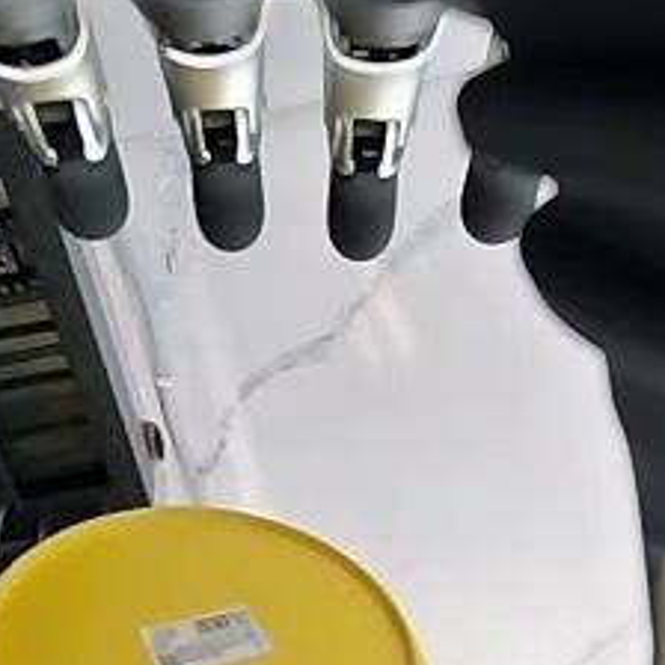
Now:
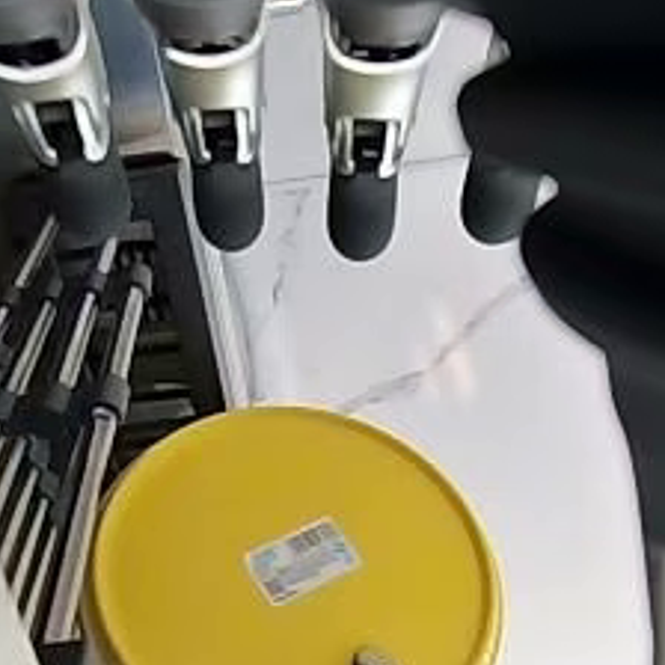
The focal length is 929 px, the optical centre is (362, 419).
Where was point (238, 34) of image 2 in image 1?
on the gripper
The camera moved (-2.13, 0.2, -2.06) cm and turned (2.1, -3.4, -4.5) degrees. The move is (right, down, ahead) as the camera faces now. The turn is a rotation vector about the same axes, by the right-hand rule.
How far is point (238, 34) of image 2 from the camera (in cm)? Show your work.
In image 1: it moves with the camera, so can't triangulate
Depth by eye ~ 15.0 cm
